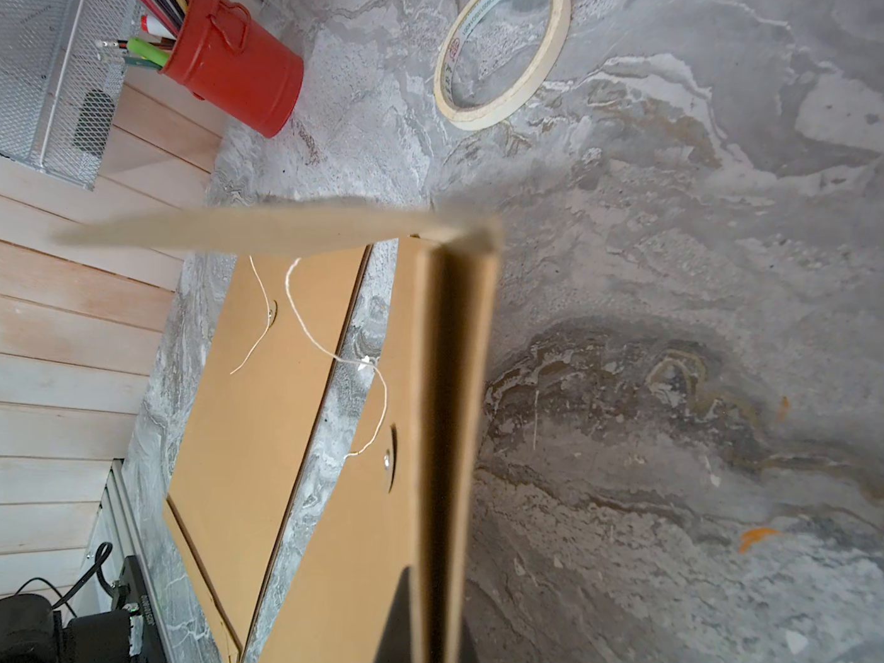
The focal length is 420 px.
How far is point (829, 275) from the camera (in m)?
0.14
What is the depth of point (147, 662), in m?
0.43
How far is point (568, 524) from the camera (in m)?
0.18
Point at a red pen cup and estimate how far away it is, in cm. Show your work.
Pixel: (235, 66)
Opposite edges: (207, 100), (257, 24)
Size in the image = √((257 - 207)² + (100 - 24)²) = 91 px
Real size ≈ 8.8 cm
Depth = focal length × real size / size in the image = 420 × 8.8 / 91 = 40.6 cm
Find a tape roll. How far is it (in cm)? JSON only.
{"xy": [470, 119], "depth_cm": 25.9}
